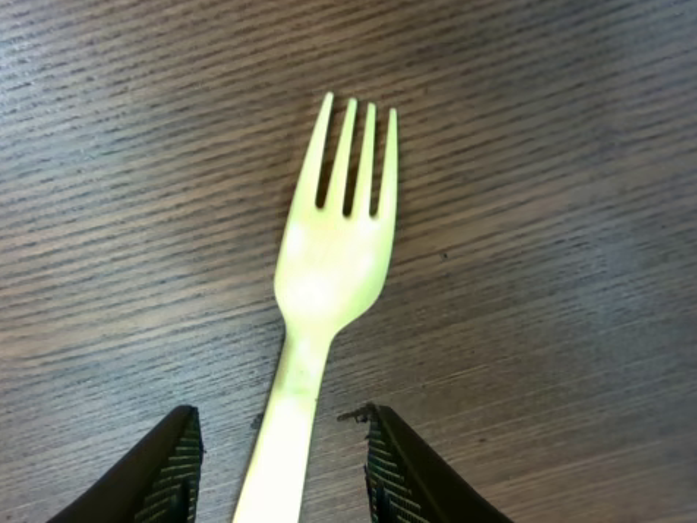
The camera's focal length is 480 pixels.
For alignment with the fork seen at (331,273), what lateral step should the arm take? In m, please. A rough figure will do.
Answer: 0.01 to the right
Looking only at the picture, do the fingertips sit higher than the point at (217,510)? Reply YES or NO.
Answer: YES
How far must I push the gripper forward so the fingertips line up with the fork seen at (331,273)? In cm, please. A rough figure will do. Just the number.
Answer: 3
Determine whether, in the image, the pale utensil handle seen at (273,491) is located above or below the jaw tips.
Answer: below
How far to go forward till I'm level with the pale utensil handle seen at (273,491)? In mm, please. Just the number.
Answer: 26
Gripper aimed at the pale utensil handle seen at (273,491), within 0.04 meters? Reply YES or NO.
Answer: NO
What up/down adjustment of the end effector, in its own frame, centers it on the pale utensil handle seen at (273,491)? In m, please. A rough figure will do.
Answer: 0.05 down
